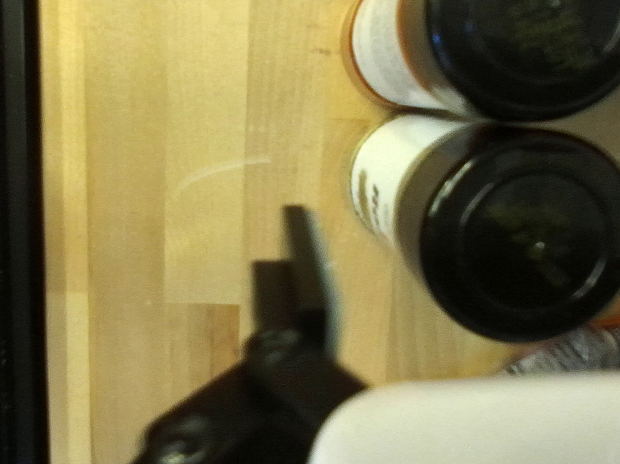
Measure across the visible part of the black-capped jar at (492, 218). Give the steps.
Physical size ≈ 4.3 cm
Edge pixels: (479, 333), (504, 126)
Size in pixels = √((504 − 479)² + (333 − 126)²) = 209 px
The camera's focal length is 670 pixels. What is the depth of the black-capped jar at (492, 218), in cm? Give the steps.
Depth = focal length × physical size ÷ size in pixels = 670 × 4.3 ÷ 209 = 13.8 cm
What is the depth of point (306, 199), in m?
0.239
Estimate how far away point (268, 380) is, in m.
0.109
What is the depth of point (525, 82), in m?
0.127
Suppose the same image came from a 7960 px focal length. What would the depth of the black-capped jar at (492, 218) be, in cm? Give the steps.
Depth = focal length × physical size ÷ size in pixels = 7960 × 4.3 ÷ 209 = 163.8 cm
